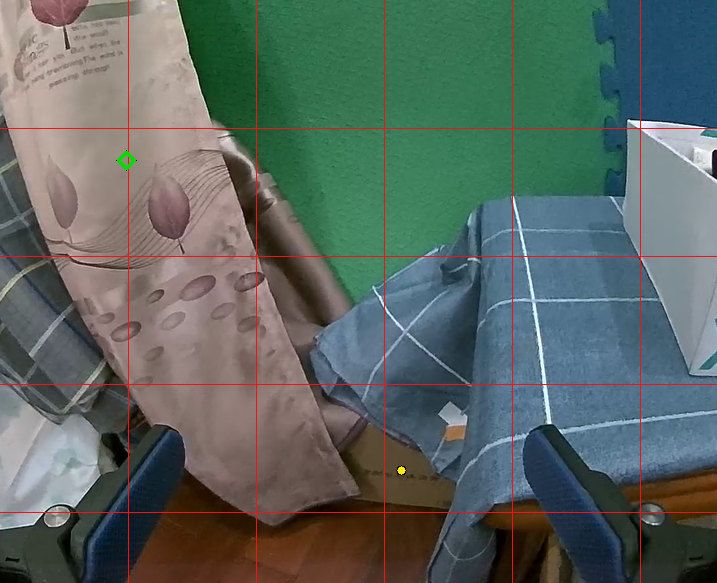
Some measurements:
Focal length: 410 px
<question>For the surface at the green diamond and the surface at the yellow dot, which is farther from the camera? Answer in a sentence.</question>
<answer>I think the surface at the yellow dot.</answer>
